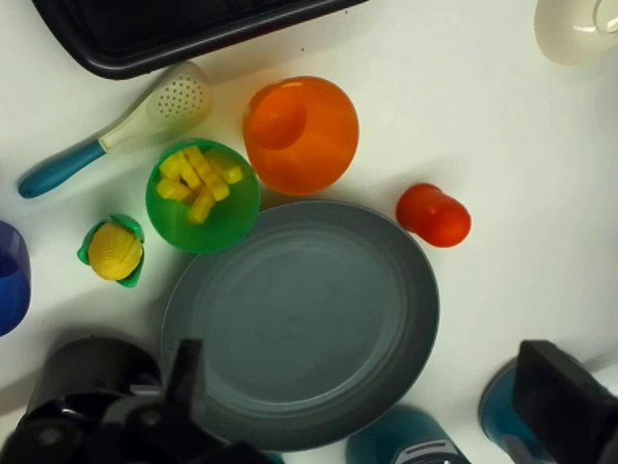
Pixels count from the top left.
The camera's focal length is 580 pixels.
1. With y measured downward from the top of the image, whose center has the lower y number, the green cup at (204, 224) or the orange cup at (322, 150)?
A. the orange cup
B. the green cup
A
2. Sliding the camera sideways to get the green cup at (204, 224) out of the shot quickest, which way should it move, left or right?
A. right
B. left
A
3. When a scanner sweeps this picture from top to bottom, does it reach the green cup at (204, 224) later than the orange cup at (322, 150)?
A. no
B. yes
B
